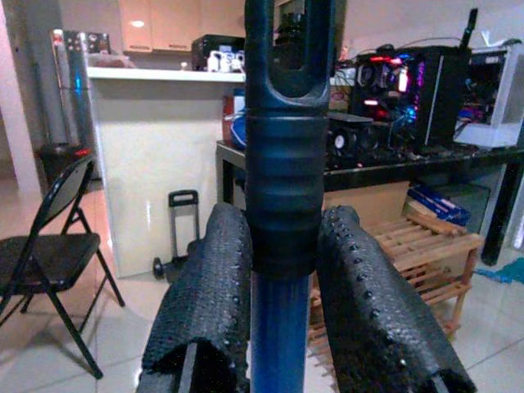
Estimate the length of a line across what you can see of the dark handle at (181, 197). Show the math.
Real size ≈ 13.6 cm
Endpoints: (169, 199), (197, 196)
Apparent size = √((197 - 169)² + (199 - 196)²) = 28 px
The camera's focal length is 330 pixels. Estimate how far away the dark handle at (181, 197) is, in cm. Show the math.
Distance = focal length × real size / apparent size = 330 × 13.6 / 28 = 160.3 cm
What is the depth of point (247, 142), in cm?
9.0
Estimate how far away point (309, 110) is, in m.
0.084
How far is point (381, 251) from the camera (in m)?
0.080
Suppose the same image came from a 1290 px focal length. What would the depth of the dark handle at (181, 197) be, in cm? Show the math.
Distance = focal length × real size / apparent size = 1290 × 13.6 / 28 = 626.6 cm
